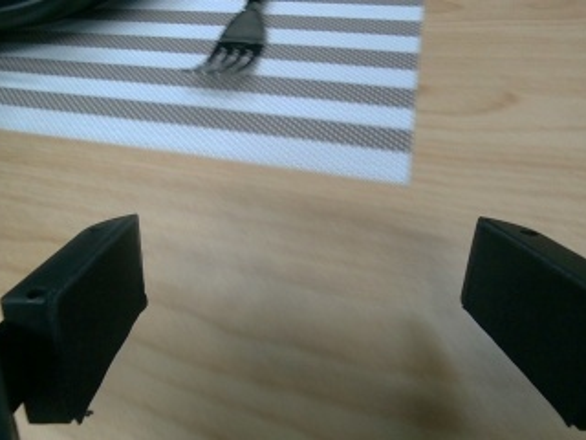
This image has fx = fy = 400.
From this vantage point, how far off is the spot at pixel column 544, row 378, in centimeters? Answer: 7.6 centimetres.
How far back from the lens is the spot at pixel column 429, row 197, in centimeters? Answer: 14.1 centimetres.
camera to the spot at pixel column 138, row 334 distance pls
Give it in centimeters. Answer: 12.2 centimetres.
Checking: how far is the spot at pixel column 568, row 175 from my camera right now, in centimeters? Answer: 14.3 centimetres.
